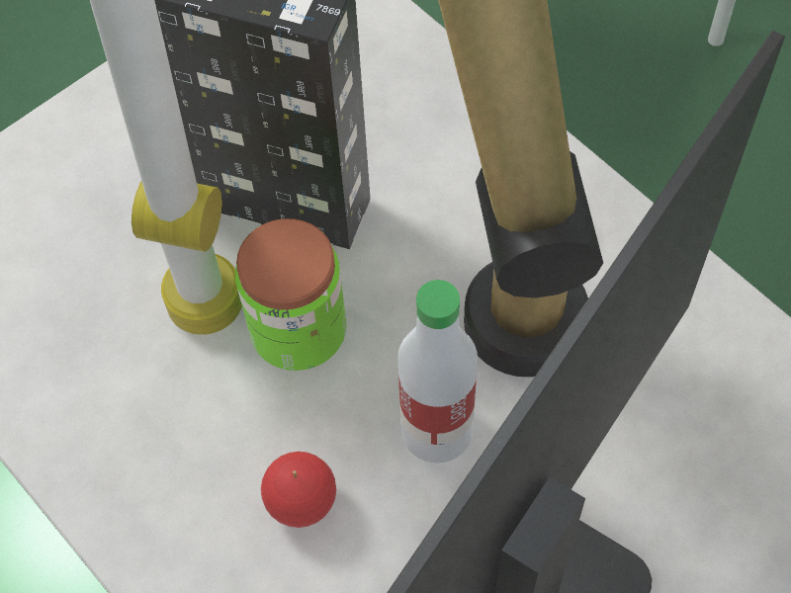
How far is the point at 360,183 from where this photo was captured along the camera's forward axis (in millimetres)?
1181

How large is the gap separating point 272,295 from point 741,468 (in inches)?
16.17

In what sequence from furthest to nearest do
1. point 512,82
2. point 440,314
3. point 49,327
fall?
point 49,327 → point 440,314 → point 512,82

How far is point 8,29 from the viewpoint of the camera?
2443 mm

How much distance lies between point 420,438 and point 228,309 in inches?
8.26

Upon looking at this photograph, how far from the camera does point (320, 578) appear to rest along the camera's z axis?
106.9 cm

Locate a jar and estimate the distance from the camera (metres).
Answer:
(291, 294), 1.052 metres

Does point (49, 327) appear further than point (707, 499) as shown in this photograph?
Yes

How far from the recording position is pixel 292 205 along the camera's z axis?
117.8cm

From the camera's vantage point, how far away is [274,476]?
105.6cm

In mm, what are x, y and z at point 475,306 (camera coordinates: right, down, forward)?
(68, 9, 1143)

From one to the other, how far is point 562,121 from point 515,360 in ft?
0.935

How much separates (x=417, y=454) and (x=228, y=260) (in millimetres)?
256

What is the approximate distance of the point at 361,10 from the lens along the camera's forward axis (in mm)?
1348

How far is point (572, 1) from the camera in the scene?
2.442 metres

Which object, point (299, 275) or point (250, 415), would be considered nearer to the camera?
point (299, 275)

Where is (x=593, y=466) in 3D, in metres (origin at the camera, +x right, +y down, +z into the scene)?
(0.164, 0.141, 1.108)

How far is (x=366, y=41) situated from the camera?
4.359 ft
